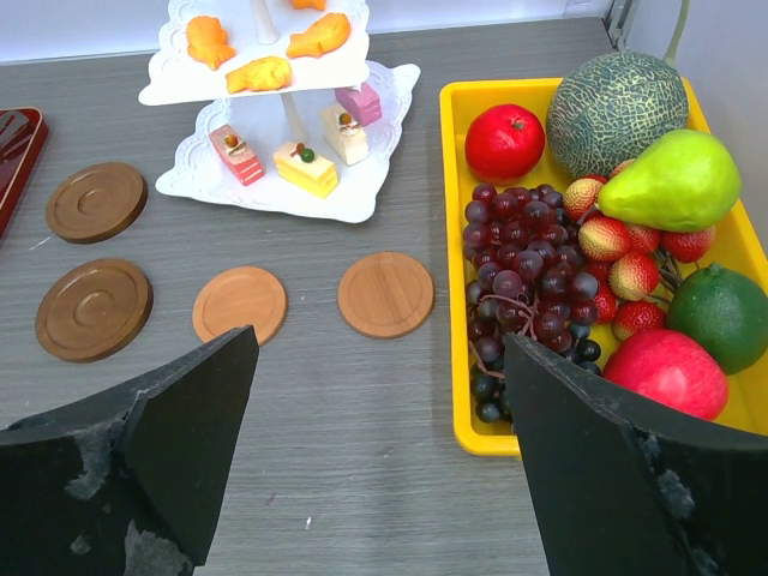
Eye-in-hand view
[request] To tow the yellow fruit tray at (737, 249) toward the nearer side edge of the picture, do you pull it left?
[reply] No.
[request] If this photo were printed across a two-page spread, which page would the yellow fruit tray at (737, 249) be on, right or left?
[reply] Right.
